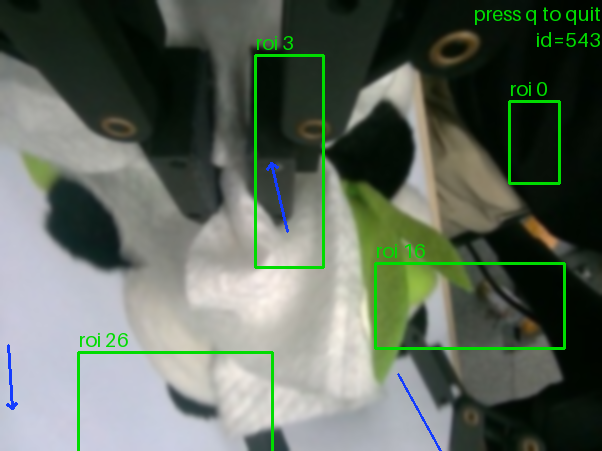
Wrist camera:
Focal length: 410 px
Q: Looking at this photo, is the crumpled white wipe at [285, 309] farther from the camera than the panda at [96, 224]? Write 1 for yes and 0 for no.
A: 0
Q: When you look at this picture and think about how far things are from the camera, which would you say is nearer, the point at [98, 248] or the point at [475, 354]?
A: point at [98, 248]
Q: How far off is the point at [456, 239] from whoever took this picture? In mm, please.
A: 501
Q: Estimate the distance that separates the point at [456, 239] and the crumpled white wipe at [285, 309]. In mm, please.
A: 433
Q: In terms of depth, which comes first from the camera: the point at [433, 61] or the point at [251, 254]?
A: point at [433, 61]
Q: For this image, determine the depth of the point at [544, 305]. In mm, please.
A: 476
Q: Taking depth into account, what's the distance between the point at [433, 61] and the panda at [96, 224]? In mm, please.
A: 214
